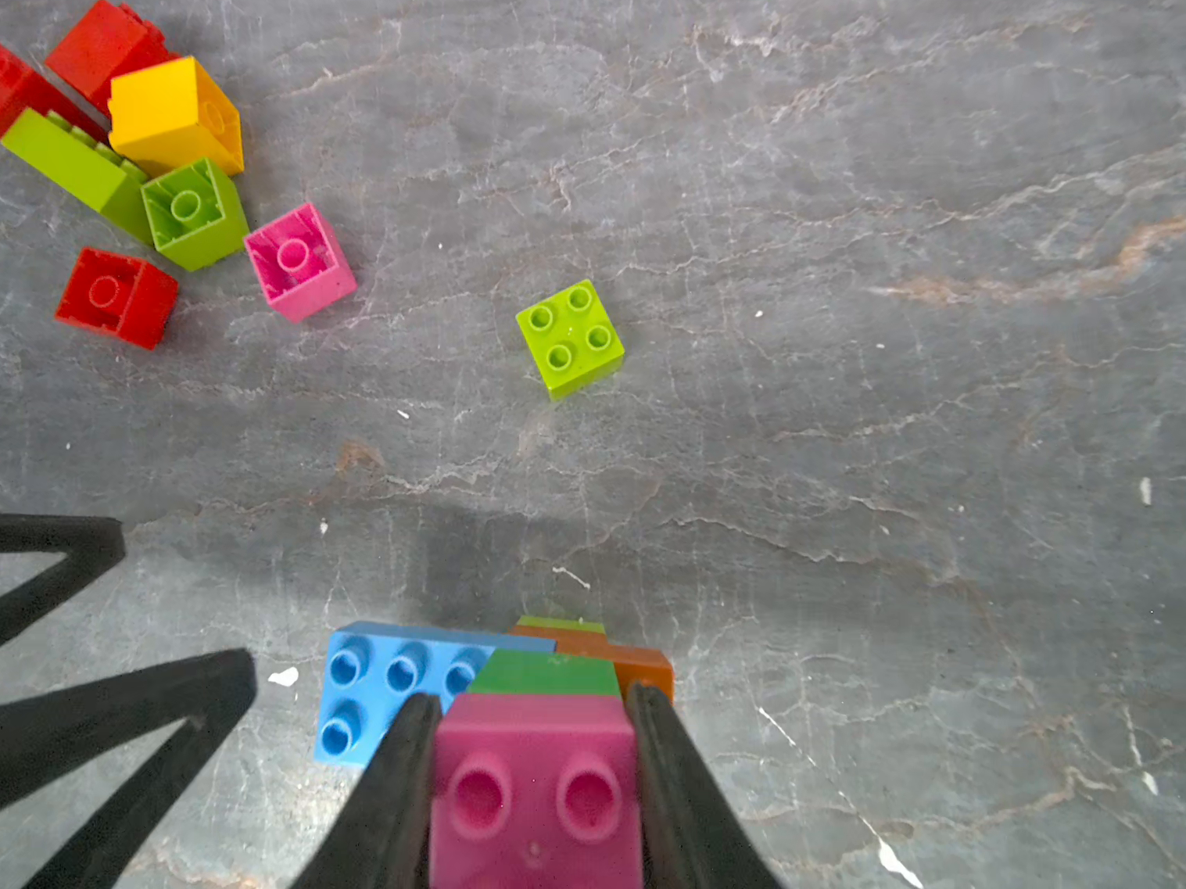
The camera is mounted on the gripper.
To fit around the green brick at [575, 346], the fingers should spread 1.2 inches.
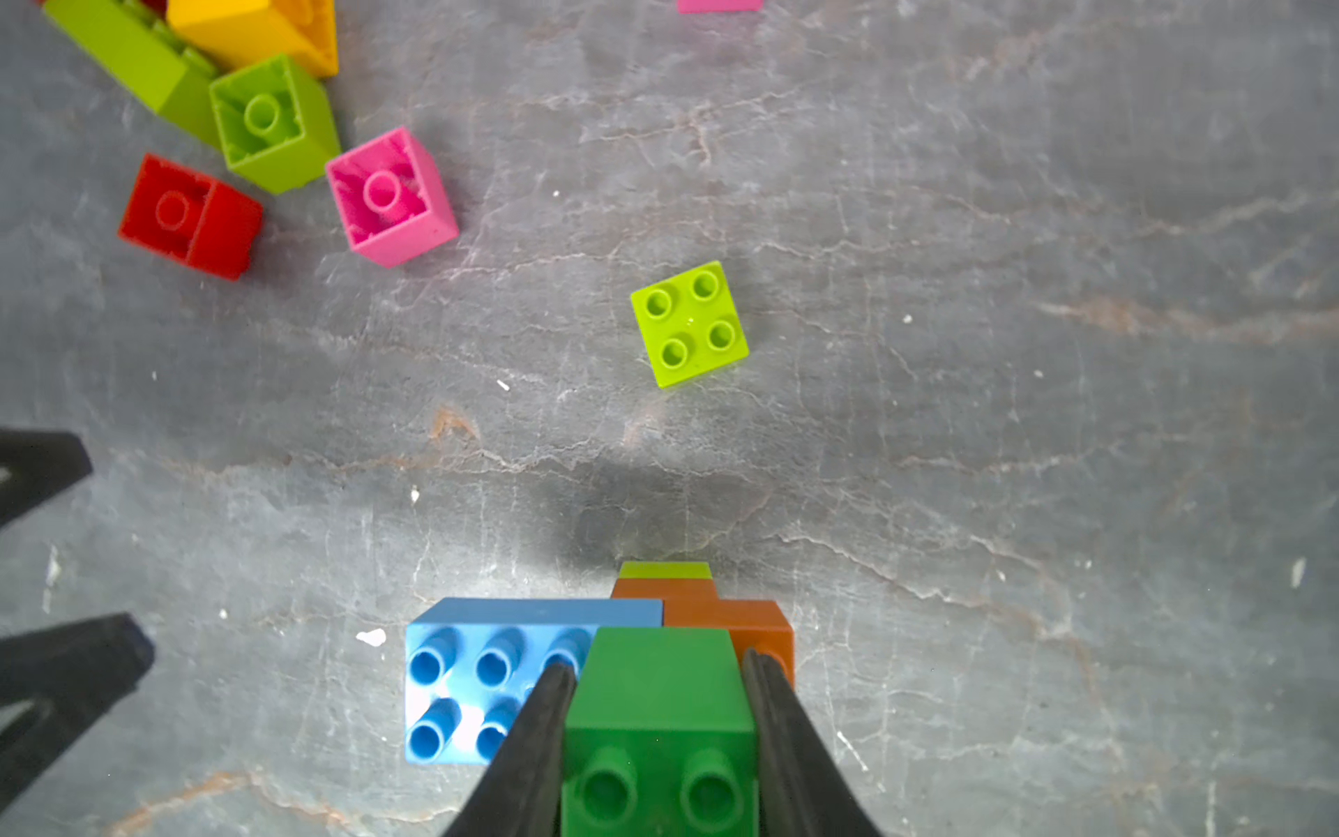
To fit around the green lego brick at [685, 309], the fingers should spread 1.2 inches.
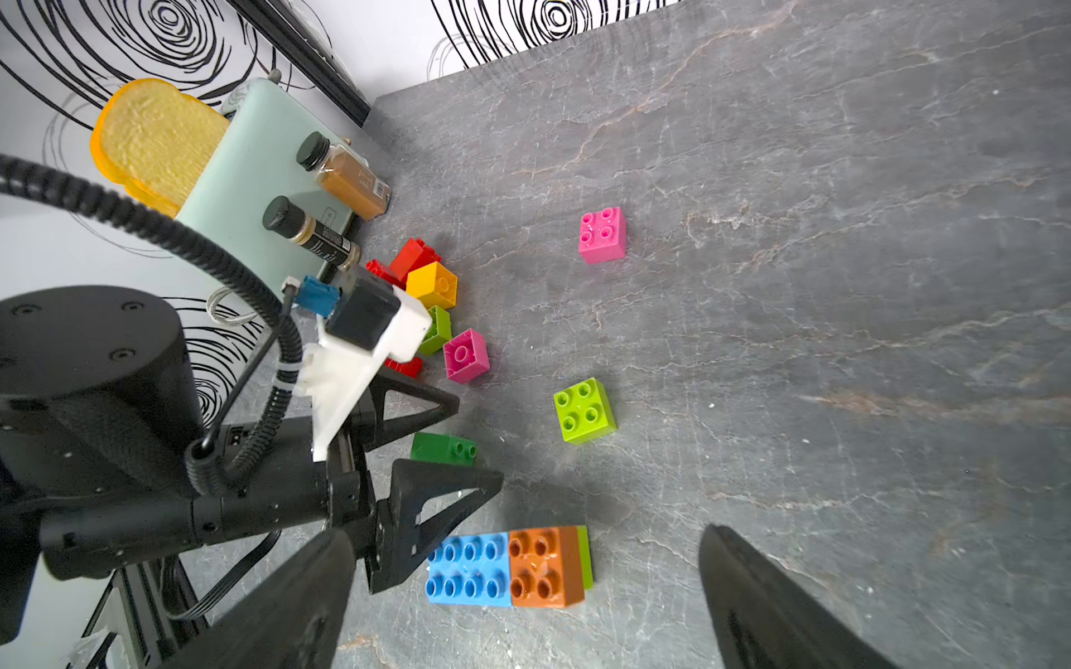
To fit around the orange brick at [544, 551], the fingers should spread 1.5 inches.
